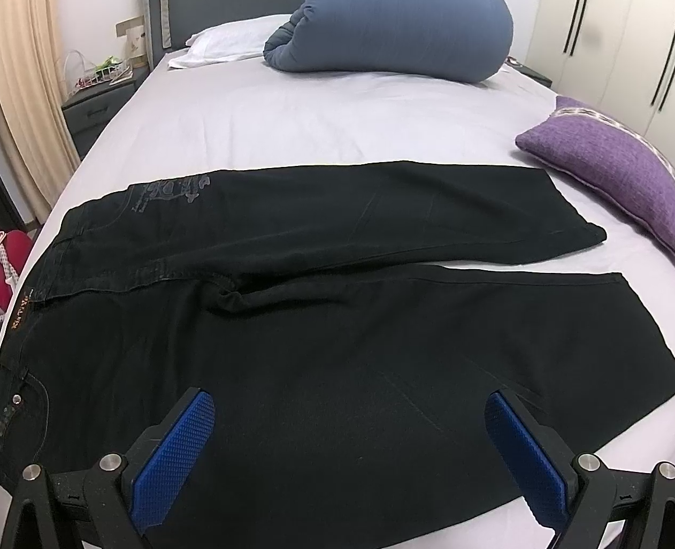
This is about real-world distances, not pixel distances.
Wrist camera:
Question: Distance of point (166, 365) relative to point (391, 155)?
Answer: That's roughly 53.5 cm.

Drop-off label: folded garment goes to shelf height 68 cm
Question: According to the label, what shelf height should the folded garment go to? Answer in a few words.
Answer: 68 cm

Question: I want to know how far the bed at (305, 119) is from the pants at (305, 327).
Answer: About 61.0 cm.

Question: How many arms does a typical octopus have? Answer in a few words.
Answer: Eight arms

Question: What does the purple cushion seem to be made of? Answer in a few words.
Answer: Woven fabric

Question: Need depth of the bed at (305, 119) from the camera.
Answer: That's 72.3 cm.

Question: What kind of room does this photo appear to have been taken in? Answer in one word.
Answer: Bedroom

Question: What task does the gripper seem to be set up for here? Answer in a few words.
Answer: Folding clothes

